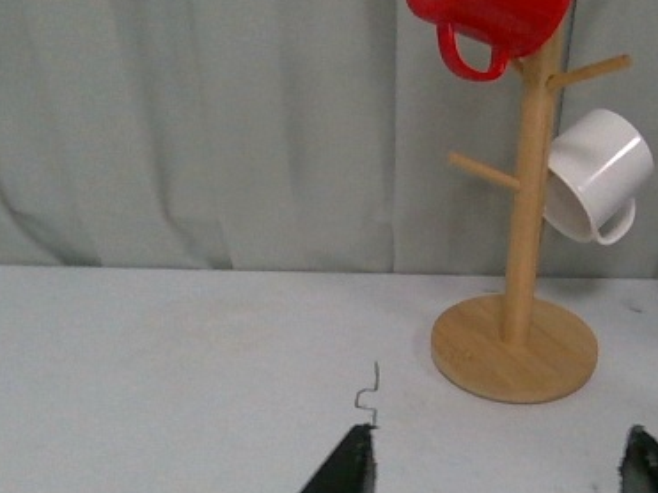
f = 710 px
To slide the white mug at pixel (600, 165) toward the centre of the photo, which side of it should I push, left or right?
Right.
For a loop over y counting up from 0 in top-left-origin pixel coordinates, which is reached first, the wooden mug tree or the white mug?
The white mug.
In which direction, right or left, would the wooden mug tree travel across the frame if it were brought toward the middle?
Left.
